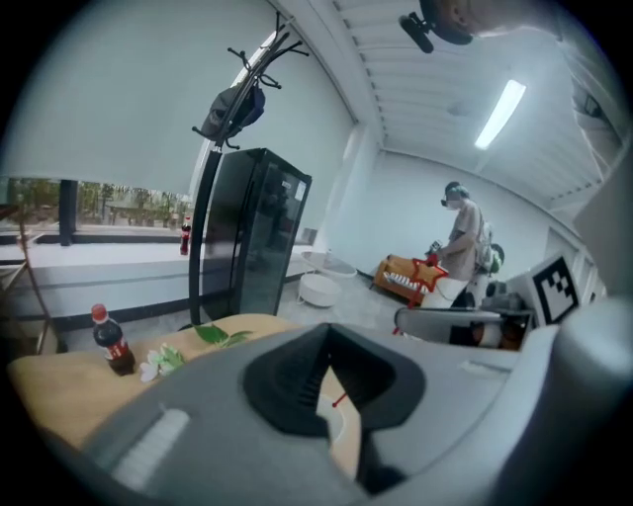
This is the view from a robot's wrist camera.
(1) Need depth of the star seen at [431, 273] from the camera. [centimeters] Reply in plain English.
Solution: In this image, the depth of the star seen at [431, 273] is roughly 208 centimetres.
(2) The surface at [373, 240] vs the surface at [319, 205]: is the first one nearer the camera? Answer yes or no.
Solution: No.
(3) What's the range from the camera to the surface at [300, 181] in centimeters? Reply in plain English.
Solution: Relative to the camera, the surface at [300, 181] sits at a depth of 75 centimetres.
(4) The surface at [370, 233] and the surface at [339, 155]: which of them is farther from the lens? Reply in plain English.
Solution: Measured from the camera, the farther of the surface at [370, 233] and the surface at [339, 155] is the surface at [370, 233].
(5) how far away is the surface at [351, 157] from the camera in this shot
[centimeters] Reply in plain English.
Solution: Measured from the camera, the surface at [351, 157] is 191 centimetres away.
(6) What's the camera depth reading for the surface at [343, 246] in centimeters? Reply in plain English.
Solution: Seen from the camera, the surface at [343, 246] lies at a depth of 267 centimetres.
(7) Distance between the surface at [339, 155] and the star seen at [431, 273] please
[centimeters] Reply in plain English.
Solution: The vector from the surface at [339, 155] to the star seen at [431, 273] has a length of 230 centimetres.
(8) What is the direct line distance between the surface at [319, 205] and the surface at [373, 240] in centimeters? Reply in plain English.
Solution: Taking depth into account, the surface at [319, 205] and the surface at [373, 240] are 131 centimetres apart.
